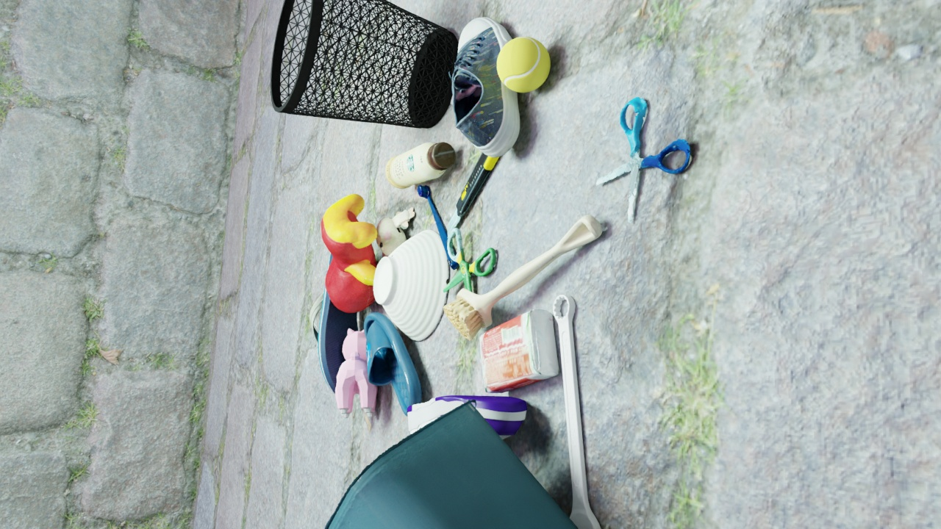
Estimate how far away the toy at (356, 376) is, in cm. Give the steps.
Edge pixels: (350, 328), (348, 412)
Actual size across the view ≈ 14.5 cm
Size in the image = √((350 − 348)² + (412 − 328)²) = 84 px
Focal length ≈ 670 px
Distance from the camera = focal length × actual size ÷ size in the image = 670 × 14.5 ÷ 84 = 115.7 cm
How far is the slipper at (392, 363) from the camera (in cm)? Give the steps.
Edge pixels: (366, 316), (408, 410)
Actual size across the view ≈ 16.3 cm
Size in the image = √((408 − 366)² + (410 − 316)²) = 103 px
Distance from the camera = focal length × actual size ÷ size in the image = 670 × 16.3 ÷ 103 = 106.0 cm
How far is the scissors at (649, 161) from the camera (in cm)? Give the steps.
Edge pixels: (627, 214), (691, 152)
Actual size across the view ≈ 8.8 cm
Size in the image = √((691 − 627)² + (214 − 152)²) = 89 px
Distance from the camera = focal length × actual size ÷ size in the image = 670 × 8.8 ÷ 89 = 66.2 cm
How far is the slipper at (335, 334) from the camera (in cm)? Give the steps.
Edge pixels: (357, 313), (329, 387)
Actual size across the view ≈ 14.6 cm
Size in the image = √((357 − 329)² + (387 − 313)²) = 79 px
Distance from the camera = focal length × actual size ÷ size in the image = 670 × 14.6 ÷ 79 = 123.8 cm
